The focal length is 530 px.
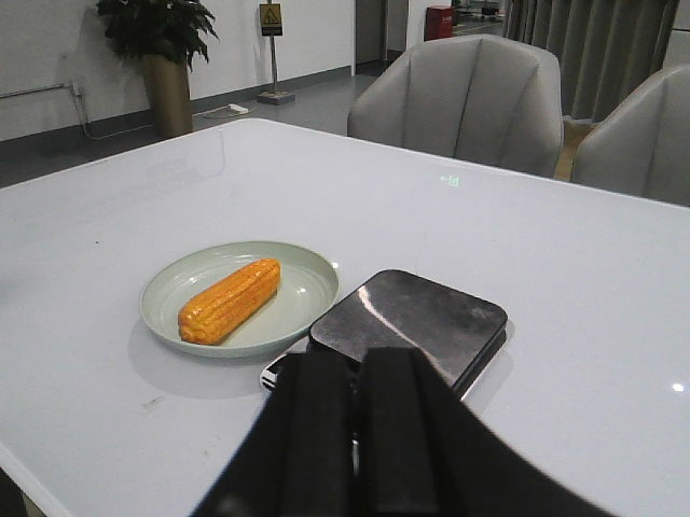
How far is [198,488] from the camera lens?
0.366 metres

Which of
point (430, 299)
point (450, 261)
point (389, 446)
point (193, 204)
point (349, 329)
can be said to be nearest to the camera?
point (389, 446)

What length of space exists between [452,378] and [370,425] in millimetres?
324

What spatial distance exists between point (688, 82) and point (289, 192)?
2.502 feet

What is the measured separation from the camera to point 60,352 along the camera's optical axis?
49.2 centimetres

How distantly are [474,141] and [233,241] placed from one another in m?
0.725

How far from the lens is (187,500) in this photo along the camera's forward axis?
35.9 cm

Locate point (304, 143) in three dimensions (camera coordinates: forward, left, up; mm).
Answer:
(1051, 74, 202)

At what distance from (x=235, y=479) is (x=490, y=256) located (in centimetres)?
59.7

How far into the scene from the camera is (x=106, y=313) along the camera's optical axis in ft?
1.793

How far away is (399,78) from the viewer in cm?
123.4

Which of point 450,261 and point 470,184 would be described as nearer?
point 450,261

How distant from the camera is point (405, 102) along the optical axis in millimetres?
1249

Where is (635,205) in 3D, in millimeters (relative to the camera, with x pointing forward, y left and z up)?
(771, -423, 59)

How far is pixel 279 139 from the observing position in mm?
1074

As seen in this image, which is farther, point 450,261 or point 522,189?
point 522,189

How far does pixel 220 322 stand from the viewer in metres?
0.479

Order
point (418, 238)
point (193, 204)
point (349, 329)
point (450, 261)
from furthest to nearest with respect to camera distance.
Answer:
point (193, 204) > point (418, 238) > point (450, 261) > point (349, 329)

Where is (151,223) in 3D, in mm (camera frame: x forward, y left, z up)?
(733, 262, 31)

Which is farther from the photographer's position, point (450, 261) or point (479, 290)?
point (450, 261)

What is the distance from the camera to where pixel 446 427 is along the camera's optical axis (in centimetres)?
9.2

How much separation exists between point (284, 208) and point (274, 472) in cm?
70.0
